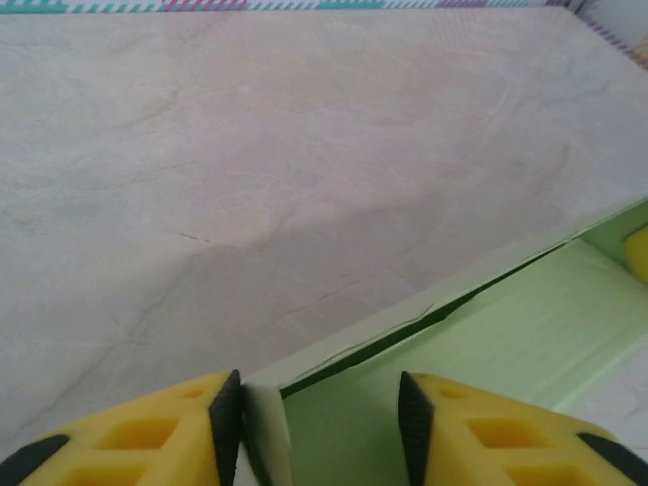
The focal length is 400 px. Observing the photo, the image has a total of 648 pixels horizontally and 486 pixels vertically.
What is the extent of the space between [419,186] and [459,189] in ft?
0.108

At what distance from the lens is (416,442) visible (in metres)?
0.084

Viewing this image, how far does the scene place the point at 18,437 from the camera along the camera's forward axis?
16.7cm

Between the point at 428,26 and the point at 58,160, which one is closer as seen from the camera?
the point at 58,160

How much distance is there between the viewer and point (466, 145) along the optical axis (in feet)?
1.118

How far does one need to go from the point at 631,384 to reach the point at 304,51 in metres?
0.364

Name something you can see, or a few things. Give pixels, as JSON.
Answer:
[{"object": "paper box", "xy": [506, 334]}]

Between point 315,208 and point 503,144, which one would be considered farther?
point 503,144

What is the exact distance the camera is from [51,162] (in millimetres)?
249

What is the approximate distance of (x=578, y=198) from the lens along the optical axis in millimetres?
329

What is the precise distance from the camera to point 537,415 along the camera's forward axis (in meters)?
0.068

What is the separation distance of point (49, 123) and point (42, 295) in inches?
5.25

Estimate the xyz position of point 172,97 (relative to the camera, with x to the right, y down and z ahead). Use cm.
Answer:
(-11.2, -11.3, 30.4)

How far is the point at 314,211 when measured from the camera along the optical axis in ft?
0.876

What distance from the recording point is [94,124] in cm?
27.4

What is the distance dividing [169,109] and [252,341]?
0.627 ft

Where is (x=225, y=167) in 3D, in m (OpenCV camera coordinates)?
(-0.064, -0.053, 0.274)

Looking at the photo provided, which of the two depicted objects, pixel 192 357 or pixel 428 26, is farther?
pixel 428 26
